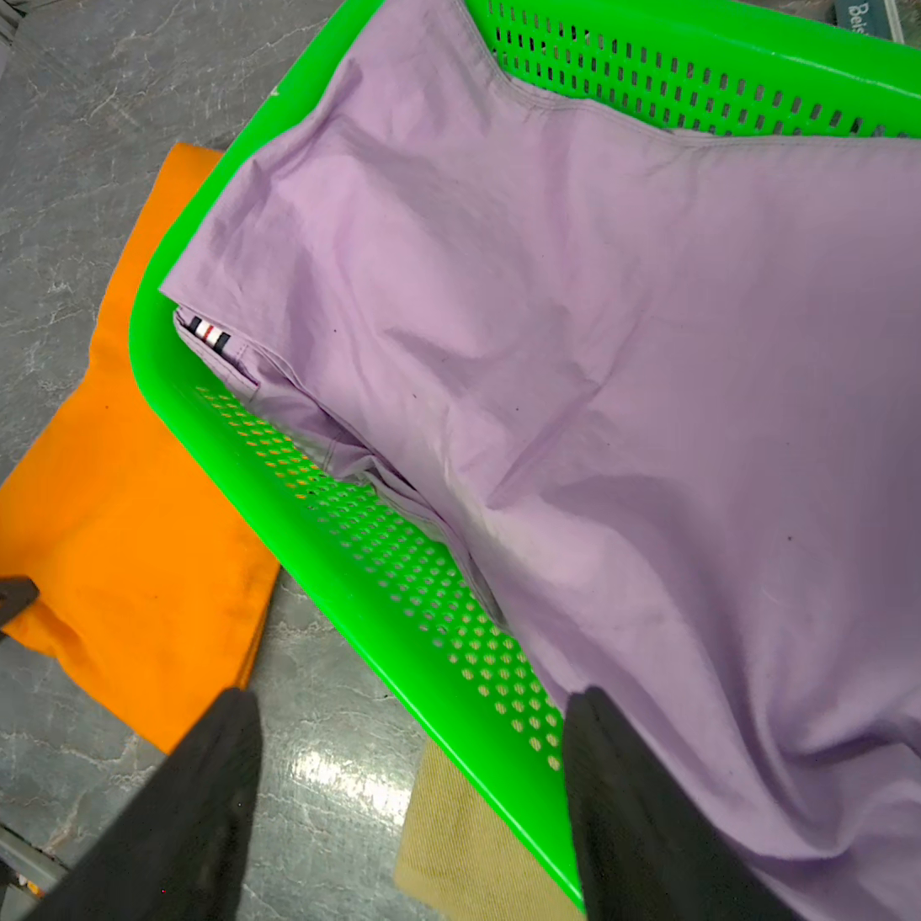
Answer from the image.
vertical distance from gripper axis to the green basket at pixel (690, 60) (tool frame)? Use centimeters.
10.4 centimetres up.

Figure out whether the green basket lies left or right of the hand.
Right.

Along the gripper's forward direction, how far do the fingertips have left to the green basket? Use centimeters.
21.5 centimetres.

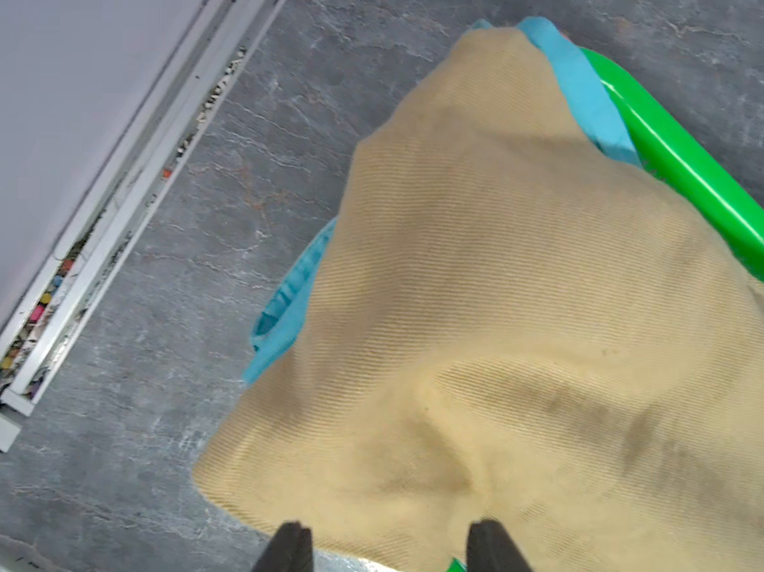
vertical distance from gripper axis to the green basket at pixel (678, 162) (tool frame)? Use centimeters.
3.9 centimetres up.

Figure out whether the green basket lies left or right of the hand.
Right.

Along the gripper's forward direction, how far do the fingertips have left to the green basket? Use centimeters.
18.0 centimetres.

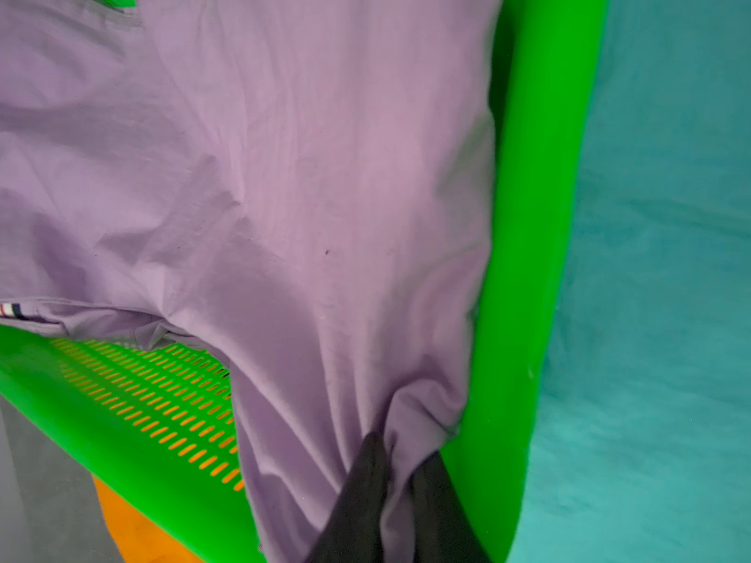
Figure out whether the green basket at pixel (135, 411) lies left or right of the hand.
Left.

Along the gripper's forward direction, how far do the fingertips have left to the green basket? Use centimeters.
5.2 centimetres.

